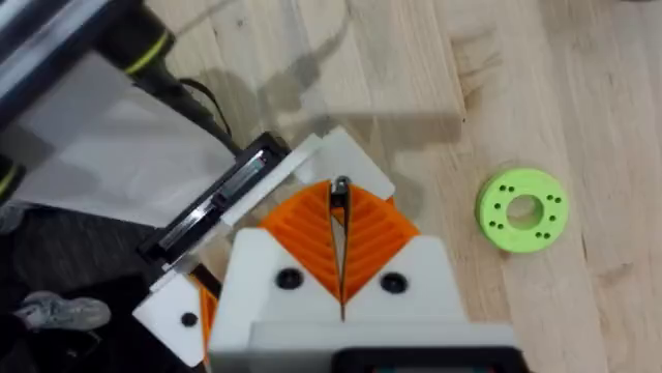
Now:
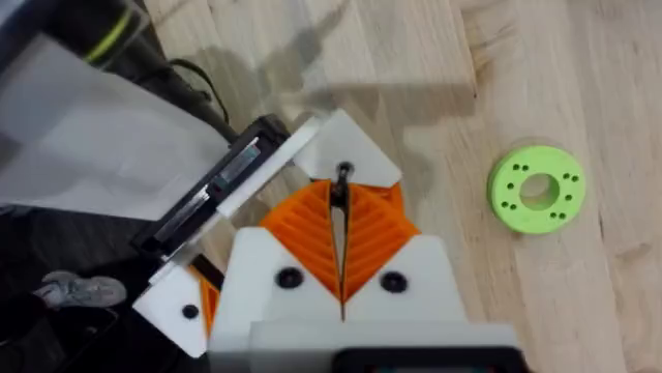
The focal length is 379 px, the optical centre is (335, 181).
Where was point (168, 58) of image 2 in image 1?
[176, 77]
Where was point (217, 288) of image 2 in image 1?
[216, 296]
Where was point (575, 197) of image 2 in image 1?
[559, 218]
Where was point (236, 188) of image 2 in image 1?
[240, 197]
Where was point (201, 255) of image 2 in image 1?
[201, 264]
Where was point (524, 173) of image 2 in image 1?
[511, 194]
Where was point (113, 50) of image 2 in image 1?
[148, 66]
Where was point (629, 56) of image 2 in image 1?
[605, 87]
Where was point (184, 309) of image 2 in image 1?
[183, 316]
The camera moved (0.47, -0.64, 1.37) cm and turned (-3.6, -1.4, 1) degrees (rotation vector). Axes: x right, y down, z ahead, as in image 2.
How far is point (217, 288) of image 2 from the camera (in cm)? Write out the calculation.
Same point in image 1: (216, 296)
Lens distortion: small
Without the rotation = (216, 296) rotated by (3.6, 1.4, -1) degrees = (230, 272)
Shift in y = 272 - 288 = -16 px
Pixels from centre = 272 - 181 = 91 px
Depth = (focal length × move down - pixels from centre × move ahead) / shift = (379 × (-0.64) - 91 × 1.37) / (-16) = (-242.56 - 124.67) / (-16) = -367.23 / (-16) = 23.0 cm
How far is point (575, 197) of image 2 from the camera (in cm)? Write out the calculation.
Same point in image 1: (559, 218)
Lens distortion: small
Without the rotation = (559, 218) rotated by (3.6, 1.4, -1) degrees = (571, 190)
Shift in y = 190 - 197 = -7 px, too small to triangulate
Depth ≈ 36.8 cm
